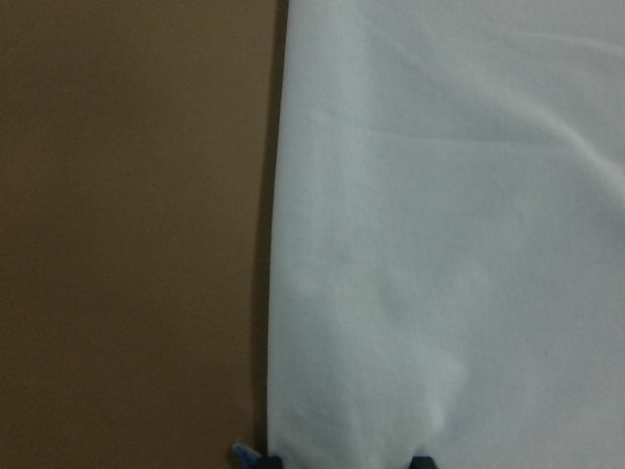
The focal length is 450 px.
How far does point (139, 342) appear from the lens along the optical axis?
152 mm

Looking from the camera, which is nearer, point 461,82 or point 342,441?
point 342,441

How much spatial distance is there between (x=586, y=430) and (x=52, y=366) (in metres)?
0.20

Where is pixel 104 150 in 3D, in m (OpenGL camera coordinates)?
(-0.073, 0.030, -0.159)

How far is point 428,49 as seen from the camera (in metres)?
0.19

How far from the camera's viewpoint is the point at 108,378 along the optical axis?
0.488ft

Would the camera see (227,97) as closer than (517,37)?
Yes

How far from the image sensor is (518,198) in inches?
7.46

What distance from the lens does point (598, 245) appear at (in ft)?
0.64

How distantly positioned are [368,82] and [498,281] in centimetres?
9.5

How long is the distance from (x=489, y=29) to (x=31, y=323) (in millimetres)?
213

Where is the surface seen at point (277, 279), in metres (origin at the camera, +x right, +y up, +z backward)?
(-0.013, -0.015, -0.164)

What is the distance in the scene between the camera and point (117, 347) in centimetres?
15.1

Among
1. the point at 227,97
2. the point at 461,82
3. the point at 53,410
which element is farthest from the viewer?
the point at 461,82

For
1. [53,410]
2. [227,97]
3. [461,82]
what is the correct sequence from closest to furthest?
1. [53,410]
2. [227,97]
3. [461,82]

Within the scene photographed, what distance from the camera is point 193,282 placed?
0.16 metres

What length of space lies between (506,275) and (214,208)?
11.8 cm

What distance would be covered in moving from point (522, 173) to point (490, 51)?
56 mm

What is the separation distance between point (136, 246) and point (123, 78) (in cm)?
6.2

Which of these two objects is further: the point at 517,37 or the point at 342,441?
the point at 517,37

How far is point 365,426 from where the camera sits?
0.522ft

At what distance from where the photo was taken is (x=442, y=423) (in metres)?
0.17

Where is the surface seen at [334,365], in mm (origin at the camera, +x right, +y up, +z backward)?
(8, -46, -162)
